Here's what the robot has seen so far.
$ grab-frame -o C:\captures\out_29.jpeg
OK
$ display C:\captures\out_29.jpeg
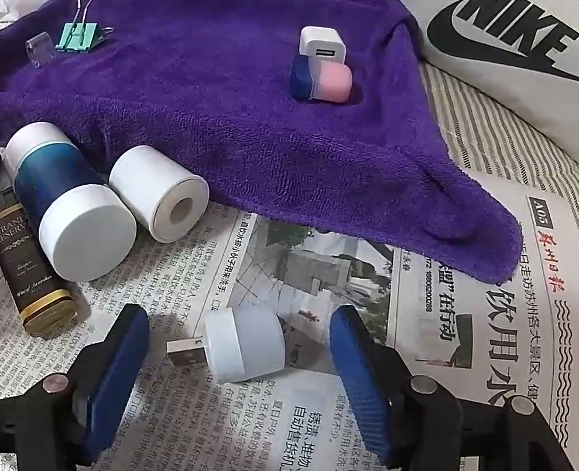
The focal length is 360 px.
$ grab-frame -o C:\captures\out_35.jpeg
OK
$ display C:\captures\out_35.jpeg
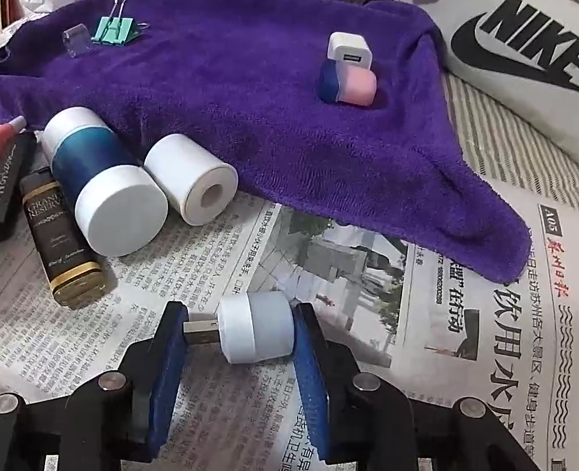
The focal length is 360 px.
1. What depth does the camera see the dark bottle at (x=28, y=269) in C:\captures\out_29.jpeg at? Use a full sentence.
The distance from the camera to the dark bottle at (x=28, y=269) in C:\captures\out_29.jpeg is 11.3 centimetres.
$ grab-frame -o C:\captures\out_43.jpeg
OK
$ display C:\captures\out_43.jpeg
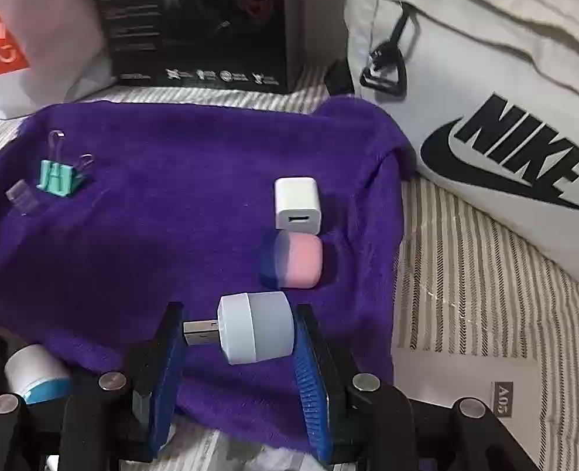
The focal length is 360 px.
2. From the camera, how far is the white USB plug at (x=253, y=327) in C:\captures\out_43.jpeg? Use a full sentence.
The depth of the white USB plug at (x=253, y=327) in C:\captures\out_43.jpeg is 11.0 centimetres.
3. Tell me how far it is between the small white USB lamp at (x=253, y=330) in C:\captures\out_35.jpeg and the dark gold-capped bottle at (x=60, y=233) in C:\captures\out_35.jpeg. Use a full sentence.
Measured in 3D, the distance from the small white USB lamp at (x=253, y=330) in C:\captures\out_35.jpeg to the dark gold-capped bottle at (x=60, y=233) in C:\captures\out_35.jpeg is 9.3 centimetres.
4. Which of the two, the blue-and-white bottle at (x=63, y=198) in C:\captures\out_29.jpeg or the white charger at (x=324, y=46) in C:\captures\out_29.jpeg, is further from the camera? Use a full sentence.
Of the blue-and-white bottle at (x=63, y=198) in C:\captures\out_29.jpeg and the white charger at (x=324, y=46) in C:\captures\out_29.jpeg, the one sitting further away is the white charger.
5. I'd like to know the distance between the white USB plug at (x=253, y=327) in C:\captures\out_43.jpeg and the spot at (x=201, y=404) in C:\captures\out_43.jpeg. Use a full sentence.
The Euclidean distance from the white USB plug at (x=253, y=327) in C:\captures\out_43.jpeg to the spot at (x=201, y=404) in C:\captures\out_43.jpeg measures 5.7 centimetres.
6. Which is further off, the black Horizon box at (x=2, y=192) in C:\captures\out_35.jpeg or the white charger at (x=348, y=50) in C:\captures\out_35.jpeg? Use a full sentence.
Ranking the black Horizon box at (x=2, y=192) in C:\captures\out_35.jpeg and the white charger at (x=348, y=50) in C:\captures\out_35.jpeg by depth, the farther comes out as the white charger.
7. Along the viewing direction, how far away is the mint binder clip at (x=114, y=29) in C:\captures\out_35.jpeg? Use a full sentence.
From where the picture was taken, the mint binder clip at (x=114, y=29) in C:\captures\out_35.jpeg is about 25.0 centimetres away.
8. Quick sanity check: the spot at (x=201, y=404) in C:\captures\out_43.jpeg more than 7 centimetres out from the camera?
Yes
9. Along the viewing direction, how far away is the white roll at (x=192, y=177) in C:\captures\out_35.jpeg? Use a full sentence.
The white roll at (x=192, y=177) in C:\captures\out_35.jpeg has a depth from the camera of 13.2 centimetres.
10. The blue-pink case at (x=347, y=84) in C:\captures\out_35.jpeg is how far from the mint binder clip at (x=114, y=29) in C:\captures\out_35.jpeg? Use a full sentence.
The distance from the mint binder clip at (x=114, y=29) in C:\captures\out_35.jpeg to the blue-pink case at (x=347, y=84) in C:\captures\out_35.jpeg is 21.1 centimetres.
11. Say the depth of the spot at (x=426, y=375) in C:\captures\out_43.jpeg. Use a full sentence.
The distance from the camera to the spot at (x=426, y=375) in C:\captures\out_43.jpeg comes out to 17.8 centimetres.
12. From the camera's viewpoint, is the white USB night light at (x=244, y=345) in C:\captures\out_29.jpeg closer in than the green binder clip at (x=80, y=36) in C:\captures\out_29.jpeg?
Yes
